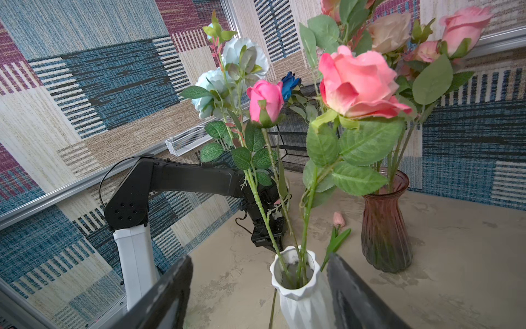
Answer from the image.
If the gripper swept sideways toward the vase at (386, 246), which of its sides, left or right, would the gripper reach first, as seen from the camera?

left

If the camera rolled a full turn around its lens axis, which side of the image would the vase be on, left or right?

right

